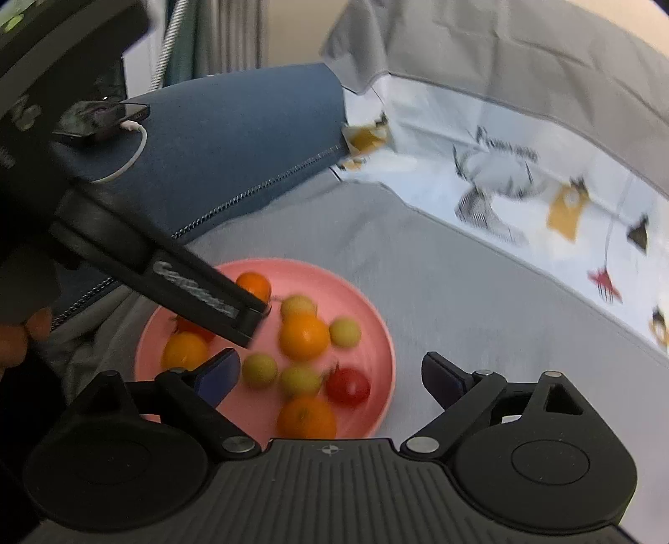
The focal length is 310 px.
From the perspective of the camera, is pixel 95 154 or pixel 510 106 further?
pixel 510 106

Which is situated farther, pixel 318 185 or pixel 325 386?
pixel 318 185

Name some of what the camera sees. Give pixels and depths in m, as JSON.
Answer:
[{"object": "red tomato", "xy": [348, 386], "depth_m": 0.208}]

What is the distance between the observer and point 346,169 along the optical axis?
1.593 feet

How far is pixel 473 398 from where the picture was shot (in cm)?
7.5

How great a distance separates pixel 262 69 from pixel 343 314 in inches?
16.08

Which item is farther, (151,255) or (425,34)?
(425,34)

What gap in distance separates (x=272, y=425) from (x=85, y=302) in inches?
7.70

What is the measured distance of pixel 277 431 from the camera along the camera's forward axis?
0.195 meters

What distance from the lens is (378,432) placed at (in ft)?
0.679

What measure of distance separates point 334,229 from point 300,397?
0.719 feet

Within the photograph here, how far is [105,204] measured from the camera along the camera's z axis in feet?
0.204

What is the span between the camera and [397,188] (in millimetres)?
452

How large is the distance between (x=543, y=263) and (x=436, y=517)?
433 millimetres

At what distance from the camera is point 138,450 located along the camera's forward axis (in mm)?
48

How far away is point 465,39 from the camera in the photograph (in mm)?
379

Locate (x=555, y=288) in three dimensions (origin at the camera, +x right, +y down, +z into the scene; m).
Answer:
(0.292, 0.010, 0.333)

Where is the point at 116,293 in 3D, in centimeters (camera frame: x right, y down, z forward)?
(-19.8, 1.2, 23.8)
